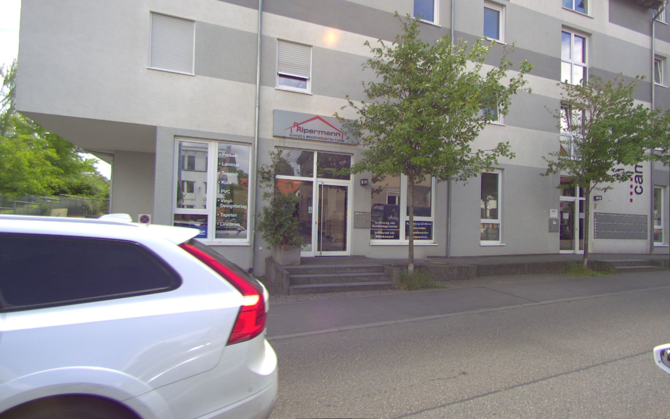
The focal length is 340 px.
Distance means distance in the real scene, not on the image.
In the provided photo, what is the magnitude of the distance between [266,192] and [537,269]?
8694 millimetres

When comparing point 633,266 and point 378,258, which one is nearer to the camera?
point 378,258

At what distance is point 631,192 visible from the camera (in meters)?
15.1

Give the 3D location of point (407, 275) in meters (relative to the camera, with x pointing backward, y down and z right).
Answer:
(-8.17, 1.45, 1.65)

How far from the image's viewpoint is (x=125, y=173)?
11601 mm

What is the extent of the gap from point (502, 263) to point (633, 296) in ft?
10.7

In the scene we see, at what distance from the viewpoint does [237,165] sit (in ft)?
30.3

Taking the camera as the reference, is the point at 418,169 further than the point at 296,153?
No

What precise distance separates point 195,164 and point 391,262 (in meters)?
5.63

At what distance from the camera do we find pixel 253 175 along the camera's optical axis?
911 cm

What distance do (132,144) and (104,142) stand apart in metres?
0.79

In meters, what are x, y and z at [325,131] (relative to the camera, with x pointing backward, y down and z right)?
(-9.86, -2.21, -0.35)

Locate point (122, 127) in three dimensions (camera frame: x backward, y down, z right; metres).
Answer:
(-8.90, -2.10, -5.58)

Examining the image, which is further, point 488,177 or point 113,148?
point 488,177

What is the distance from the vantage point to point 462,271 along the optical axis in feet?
30.9

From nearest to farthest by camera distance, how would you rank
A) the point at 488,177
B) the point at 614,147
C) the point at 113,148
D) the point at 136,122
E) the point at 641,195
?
the point at 136,122, the point at 614,147, the point at 113,148, the point at 488,177, the point at 641,195

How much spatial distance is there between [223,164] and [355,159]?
12.4 ft

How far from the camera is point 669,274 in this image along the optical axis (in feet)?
34.7

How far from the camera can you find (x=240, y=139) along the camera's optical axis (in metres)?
9.15

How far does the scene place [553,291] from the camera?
308 inches

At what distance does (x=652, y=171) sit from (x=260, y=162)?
57.5 feet

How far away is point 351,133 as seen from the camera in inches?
331

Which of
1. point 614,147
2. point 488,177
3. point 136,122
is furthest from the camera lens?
point 488,177
